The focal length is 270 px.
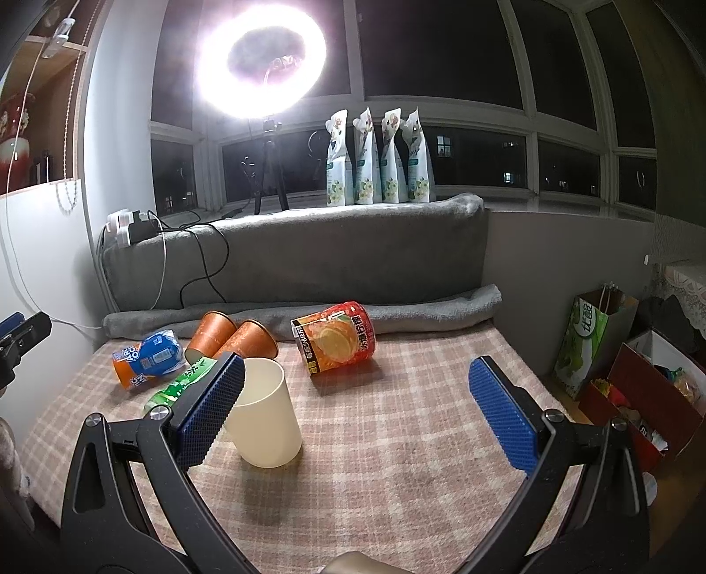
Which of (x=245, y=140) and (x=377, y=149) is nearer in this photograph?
(x=377, y=149)

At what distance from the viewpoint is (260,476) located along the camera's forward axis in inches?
8.04

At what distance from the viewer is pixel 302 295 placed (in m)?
0.479

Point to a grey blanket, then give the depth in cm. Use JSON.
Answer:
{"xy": [309, 261], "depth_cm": 45.9}

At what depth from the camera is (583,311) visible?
1.512ft

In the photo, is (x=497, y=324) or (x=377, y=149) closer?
(x=497, y=324)

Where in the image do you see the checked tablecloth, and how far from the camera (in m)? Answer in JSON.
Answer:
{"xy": [397, 420], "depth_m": 0.273}

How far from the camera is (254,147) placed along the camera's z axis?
1.109 meters

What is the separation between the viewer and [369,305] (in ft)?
1.529

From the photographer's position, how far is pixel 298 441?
0.233 m

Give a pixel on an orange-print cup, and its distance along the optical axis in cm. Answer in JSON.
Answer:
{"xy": [338, 340], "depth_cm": 33.4}

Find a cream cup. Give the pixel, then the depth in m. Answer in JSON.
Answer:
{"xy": [265, 420], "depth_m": 0.195}

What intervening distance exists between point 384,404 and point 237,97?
1.992ft

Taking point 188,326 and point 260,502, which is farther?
point 188,326

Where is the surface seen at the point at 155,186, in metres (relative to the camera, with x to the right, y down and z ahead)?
(-0.745, -0.348, 0.781)

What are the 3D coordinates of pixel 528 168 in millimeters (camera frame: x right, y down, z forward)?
(909, -578, 1118)

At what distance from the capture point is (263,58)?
0.435 metres

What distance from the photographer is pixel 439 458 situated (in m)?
0.215

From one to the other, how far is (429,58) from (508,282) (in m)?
1.158

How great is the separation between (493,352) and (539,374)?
402 millimetres

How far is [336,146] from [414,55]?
902 millimetres
